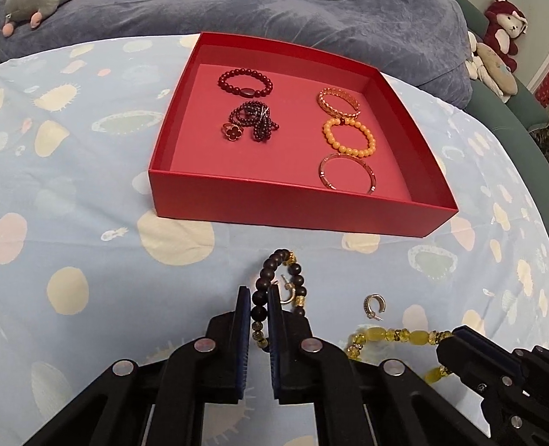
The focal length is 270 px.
The distance between the camera and the red box near (301, 206) comes out to 17.5 cm.
The spot at pixel (106, 88) appears at a camera distance of 23.7 cm.
The direct distance between the red box near (301, 206) and the spot at pixel (73, 90) works out to 30.5 cm.
Of the two, the spot at pixel (141, 97) and the spot at pixel (90, 37), the farther is the spot at pixel (90, 37).
